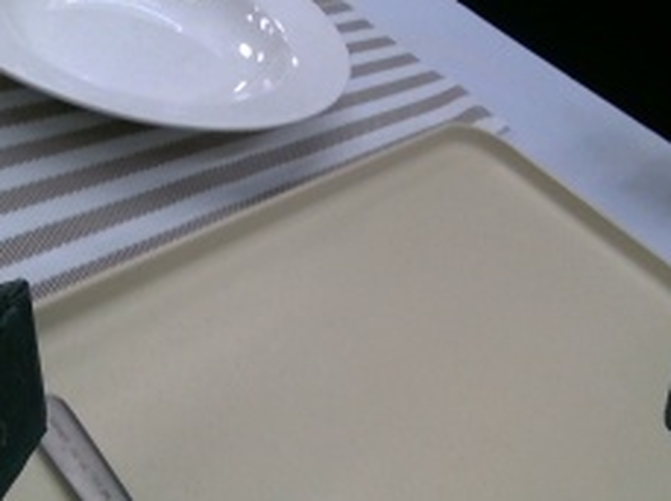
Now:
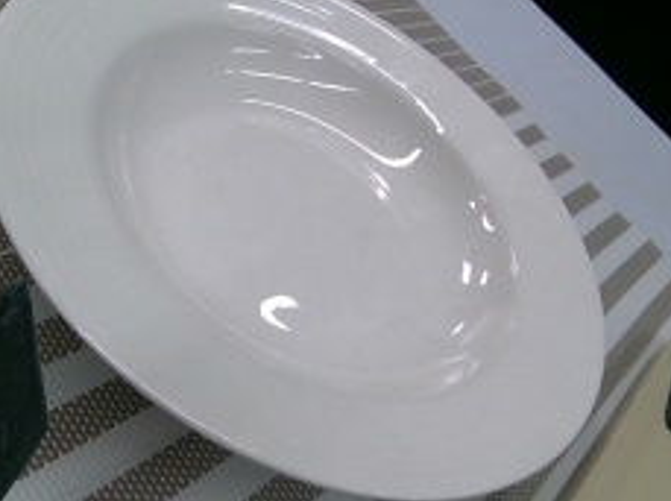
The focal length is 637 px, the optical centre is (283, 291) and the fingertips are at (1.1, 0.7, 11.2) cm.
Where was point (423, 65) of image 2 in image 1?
out of view
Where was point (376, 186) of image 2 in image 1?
[178, 22]
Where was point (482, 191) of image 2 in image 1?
[254, 5]
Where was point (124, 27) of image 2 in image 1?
out of view
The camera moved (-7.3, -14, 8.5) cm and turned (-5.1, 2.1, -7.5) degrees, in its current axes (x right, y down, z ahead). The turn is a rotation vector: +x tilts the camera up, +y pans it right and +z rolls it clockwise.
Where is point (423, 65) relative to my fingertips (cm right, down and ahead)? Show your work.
Same point in image 1: out of view, so can't triangulate
Estimated depth: about 27.0 cm
Right of the camera = (x - centre x) * depth / focal length = (423 - 283) * 27.0 / 637 = 5.9 cm
Down from the camera = (y - centre y) * depth / focal length = (65 - 291) * 27.0 / 637 = -9.6 cm
Offset = (right, down, depth) - fingertips = (5.9, -9.6, 27.0) - (1.1, 0.7, 11.2) = (4.8, -10.3, 15.8) cm
If I closed now, would that point be between the fingertips? no
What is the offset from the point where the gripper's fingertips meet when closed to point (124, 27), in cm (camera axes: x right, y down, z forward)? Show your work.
Same point in image 1: out of view, so can't triangulate
Estimated depth: about 20.2 cm
Right of the camera = (x - centre x) * depth / focal length = (124 - 283) * 20.2 / 637 = -5.0 cm
Down from the camera = (y - centre y) * depth / focal length = (27 - 291) * 20.2 / 637 = -8.4 cm
Offset = (right, down, depth) - fingertips = (-5.0, -8.4, 20.2) - (1.1, 0.7, 11.2) = (-6.1, -9.1, 9.0) cm
If I closed now, would that point be between the fingertips? no
